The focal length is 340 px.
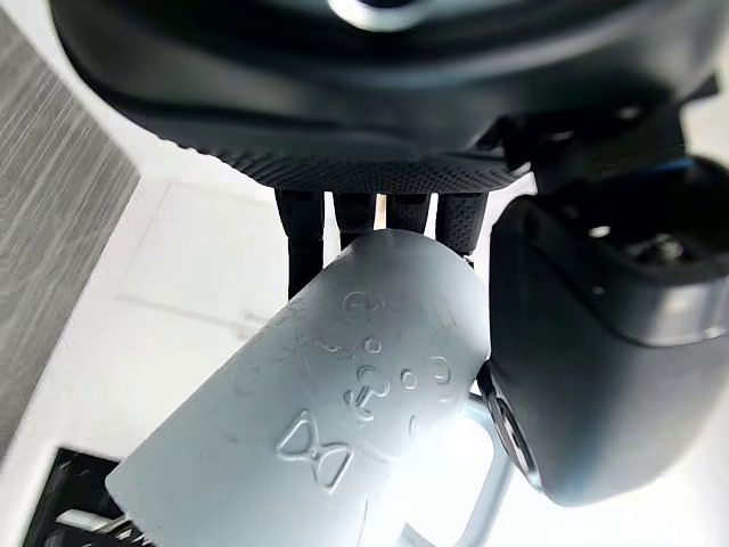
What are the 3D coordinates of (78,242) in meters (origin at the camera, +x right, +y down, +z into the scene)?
(-0.892, -0.137, 0.995)

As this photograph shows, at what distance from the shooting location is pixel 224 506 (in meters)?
0.063

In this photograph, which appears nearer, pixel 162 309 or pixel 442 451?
pixel 442 451

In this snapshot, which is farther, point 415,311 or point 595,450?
point 415,311

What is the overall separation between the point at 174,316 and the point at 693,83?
1.232m

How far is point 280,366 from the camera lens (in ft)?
0.260

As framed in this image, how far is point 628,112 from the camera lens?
0.048m

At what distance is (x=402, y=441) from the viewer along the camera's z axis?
0.075 meters

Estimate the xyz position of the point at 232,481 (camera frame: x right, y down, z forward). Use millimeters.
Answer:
(-28, 37, 65)

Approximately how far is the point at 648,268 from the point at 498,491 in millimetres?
72

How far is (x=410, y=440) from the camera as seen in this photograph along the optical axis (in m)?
0.076

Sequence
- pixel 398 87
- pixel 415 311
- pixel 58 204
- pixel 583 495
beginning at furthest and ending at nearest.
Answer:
pixel 58 204
pixel 415 311
pixel 583 495
pixel 398 87

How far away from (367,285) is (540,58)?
0.066 meters

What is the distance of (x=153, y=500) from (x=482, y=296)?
95 mm

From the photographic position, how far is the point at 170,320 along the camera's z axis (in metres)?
1.058

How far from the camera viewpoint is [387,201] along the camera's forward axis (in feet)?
0.390

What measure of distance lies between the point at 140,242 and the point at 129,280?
0.432 ft

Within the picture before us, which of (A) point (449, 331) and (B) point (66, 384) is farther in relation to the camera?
(B) point (66, 384)

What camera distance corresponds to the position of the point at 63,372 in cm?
99.4

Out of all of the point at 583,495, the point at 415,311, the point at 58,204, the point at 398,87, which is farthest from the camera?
the point at 58,204

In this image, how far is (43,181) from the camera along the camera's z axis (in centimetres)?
85.0

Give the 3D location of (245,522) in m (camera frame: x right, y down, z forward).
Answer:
(-0.024, 0.042, 0.061)

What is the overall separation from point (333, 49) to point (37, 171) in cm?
118.1
